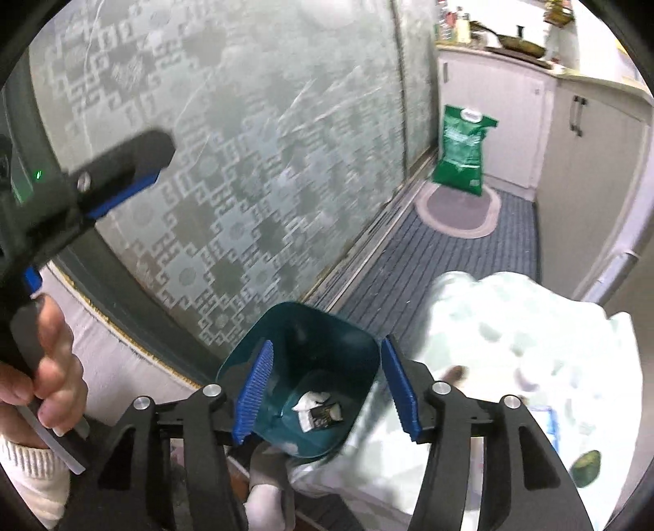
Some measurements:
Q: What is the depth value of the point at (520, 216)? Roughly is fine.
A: 89 cm.
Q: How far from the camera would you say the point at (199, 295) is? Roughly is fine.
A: 36 cm.
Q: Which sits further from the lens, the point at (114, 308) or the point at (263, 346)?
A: The point at (114, 308).
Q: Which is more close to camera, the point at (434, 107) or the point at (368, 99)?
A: The point at (368, 99).
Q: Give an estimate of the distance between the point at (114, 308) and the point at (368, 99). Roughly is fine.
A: 68 cm.
